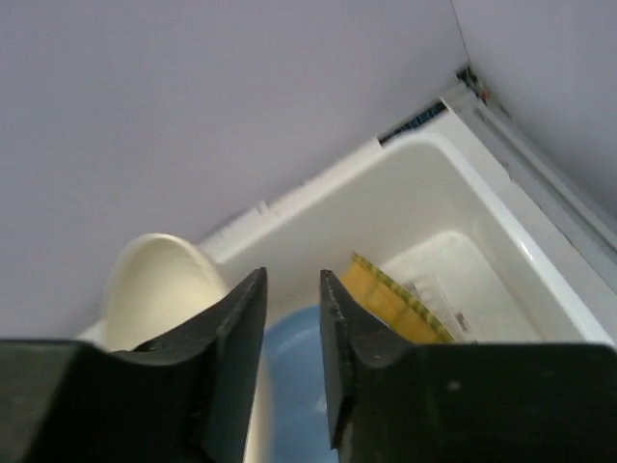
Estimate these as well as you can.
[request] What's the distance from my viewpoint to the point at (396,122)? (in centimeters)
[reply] Somewhere near 62.5 centimeters.
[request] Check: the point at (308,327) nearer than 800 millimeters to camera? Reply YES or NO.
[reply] YES
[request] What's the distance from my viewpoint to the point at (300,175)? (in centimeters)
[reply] It's about 68.5 centimeters away.
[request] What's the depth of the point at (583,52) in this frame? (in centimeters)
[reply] Close to 30.7 centimeters.
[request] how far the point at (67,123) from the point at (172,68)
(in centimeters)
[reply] I'd say 17.0 centimeters.
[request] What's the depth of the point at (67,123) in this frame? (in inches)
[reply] 20.5 inches or so.
